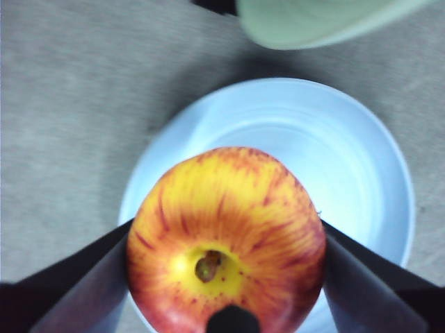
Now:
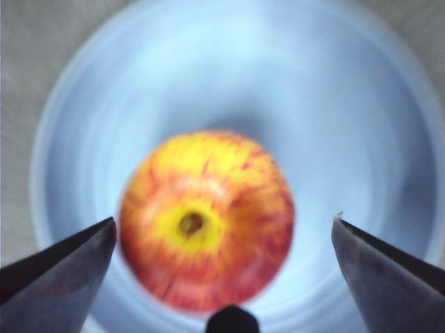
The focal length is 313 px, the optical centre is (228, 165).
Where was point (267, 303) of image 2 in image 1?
hidden
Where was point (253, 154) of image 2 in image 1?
moved
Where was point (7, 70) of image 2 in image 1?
[80, 115]
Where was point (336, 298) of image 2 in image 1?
hidden
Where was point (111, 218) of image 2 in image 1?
on the gripper
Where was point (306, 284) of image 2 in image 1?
hidden
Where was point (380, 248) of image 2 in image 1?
on the gripper
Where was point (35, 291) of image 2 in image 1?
on the gripper
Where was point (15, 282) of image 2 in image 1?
on the gripper
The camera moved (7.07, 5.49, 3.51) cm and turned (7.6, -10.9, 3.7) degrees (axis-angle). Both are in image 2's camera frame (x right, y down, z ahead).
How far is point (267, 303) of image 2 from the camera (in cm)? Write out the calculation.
Match in image 1: hidden, so can't triangulate
Depth: about 17.7 cm
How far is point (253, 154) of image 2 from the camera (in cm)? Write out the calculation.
Match in image 1: it moved, so can't triangulate
Depth: about 11.4 cm
